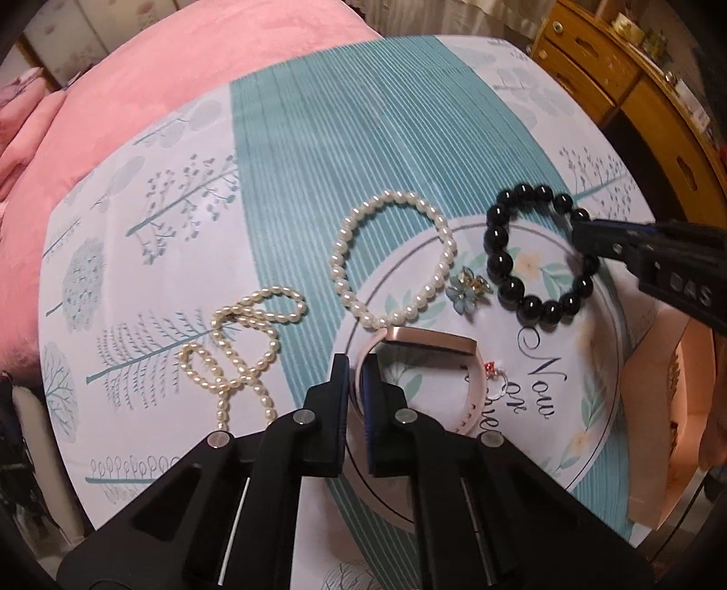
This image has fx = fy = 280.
What's the distance from my viewpoint to the surface at (325, 217)? Use cm.
Answer: 15.9 cm from the camera.
By how much does the camera's distance to the surface at (306, 161) exceed its distance to the surface at (418, 292)? Use cm.
Answer: About 2.5 cm.
For this image, determine the depth of the surface at (560, 243). Use cm.
Answer: The camera is 15.1 cm from the surface at (560, 243).
dist the surface at (560, 243) to the surface at (268, 191)? Use cm.
Answer: Somewhere around 19.8 cm.
Find the real distance, not the image one, between the surface at (306, 161) and the surface at (165, 298). Use cm.
Answer: It comes to 12.9 cm.
